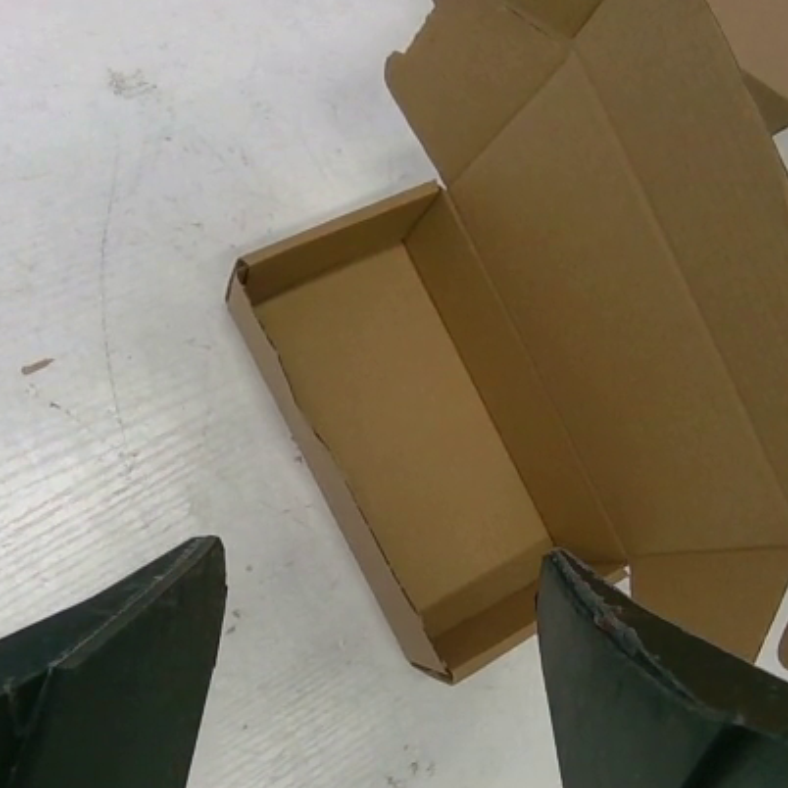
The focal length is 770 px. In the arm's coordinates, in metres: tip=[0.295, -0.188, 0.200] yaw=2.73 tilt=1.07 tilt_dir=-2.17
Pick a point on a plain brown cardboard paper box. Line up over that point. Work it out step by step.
Plain brown cardboard paper box: at (589, 347)
Going straight down, the gripper lands at: (254, 575)
Offset right in the picture ≈ 0.104 m
Offset up in the picture ≈ 0.081 m
Picture right, in the arm's axes = (cos(yaw), sin(yaw)) = (cos(2.73), sin(2.73)) = (-0.916, 0.400)
Picture up, in the arm's axes = (-sin(yaw), cos(yaw)) = (-0.400, -0.916)
Move = offset right · picture right + offset up · picture up = 0.104 · (-0.916, 0.400) + 0.081 · (-0.400, -0.916) = (-0.128, -0.033) m
Goal = tip + move = (0.295, -0.188) + (-0.128, -0.033) = (0.167, -0.221) m
Distance to move = √((-0.128)² + (-0.033)²) = 0.132 m
Lined up to begin with (within 0.02 m)? 0.132 ≥ 0.02, so no
